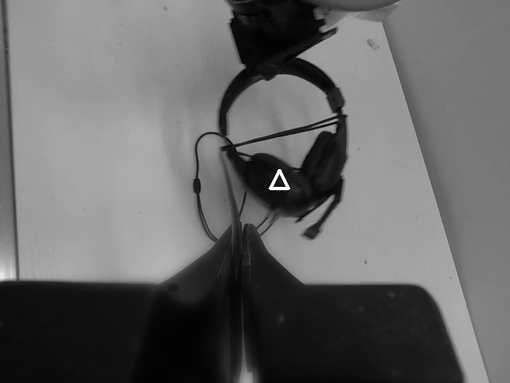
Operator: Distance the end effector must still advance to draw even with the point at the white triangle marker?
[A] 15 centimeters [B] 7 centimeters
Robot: A
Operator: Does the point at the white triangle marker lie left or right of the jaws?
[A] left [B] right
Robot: B
